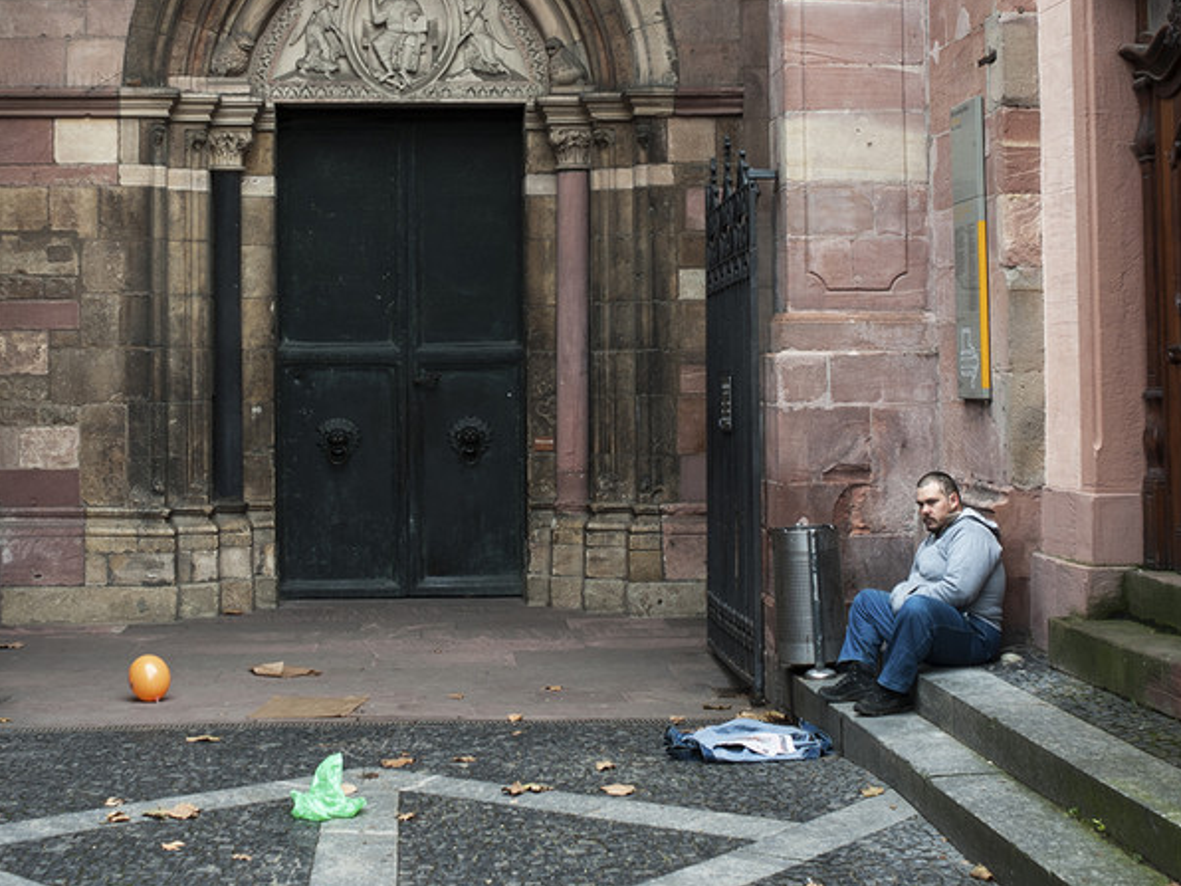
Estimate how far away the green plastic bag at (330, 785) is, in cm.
589.5
